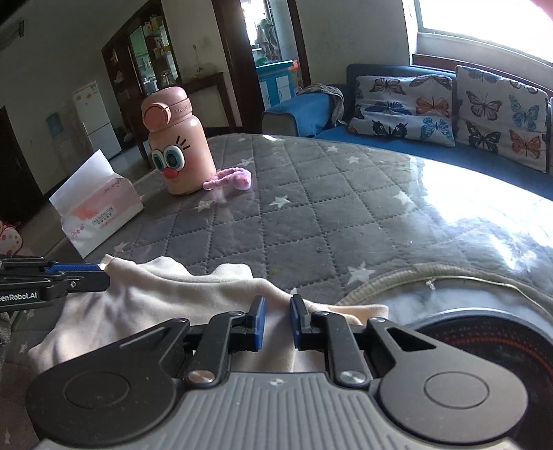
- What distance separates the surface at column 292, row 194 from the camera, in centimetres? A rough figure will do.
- Maybe 30 cm.
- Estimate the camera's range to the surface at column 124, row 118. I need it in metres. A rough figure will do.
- Depth: 3.53 m.
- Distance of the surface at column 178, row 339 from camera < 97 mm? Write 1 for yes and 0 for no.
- 1
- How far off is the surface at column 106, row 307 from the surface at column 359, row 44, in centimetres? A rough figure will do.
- approx 194 cm
